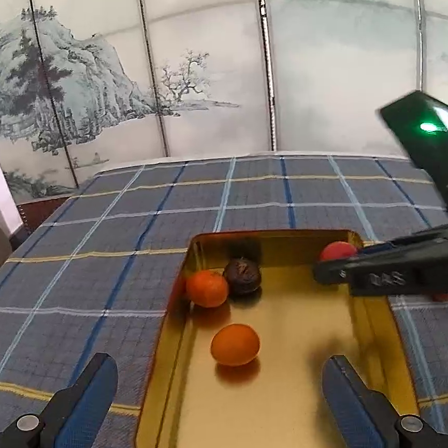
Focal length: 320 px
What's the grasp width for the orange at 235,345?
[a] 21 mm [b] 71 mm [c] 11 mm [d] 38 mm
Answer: d
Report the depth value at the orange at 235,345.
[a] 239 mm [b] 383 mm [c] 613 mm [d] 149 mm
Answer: a
